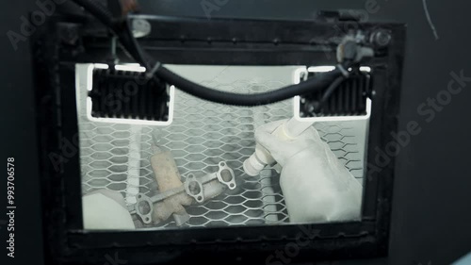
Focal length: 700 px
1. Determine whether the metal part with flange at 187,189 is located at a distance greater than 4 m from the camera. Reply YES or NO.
NO.
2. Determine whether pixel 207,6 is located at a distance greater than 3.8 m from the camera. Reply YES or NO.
NO.
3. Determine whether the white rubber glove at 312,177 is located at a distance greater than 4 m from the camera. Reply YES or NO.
NO.
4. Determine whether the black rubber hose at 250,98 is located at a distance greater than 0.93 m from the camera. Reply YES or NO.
YES.
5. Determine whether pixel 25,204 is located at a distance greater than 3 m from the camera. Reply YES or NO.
NO.
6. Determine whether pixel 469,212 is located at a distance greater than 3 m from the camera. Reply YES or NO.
NO.
